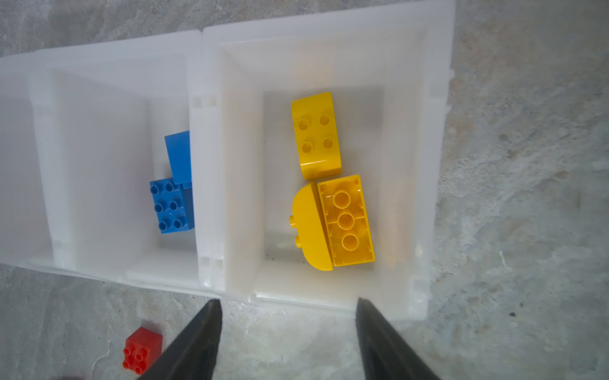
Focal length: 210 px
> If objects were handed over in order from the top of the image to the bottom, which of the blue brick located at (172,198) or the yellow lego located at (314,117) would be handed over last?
the blue brick
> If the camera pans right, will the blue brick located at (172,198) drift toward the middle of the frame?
no
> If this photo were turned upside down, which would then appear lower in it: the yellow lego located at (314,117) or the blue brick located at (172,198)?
the yellow lego
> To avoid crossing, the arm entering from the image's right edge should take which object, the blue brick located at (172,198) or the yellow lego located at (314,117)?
the yellow lego
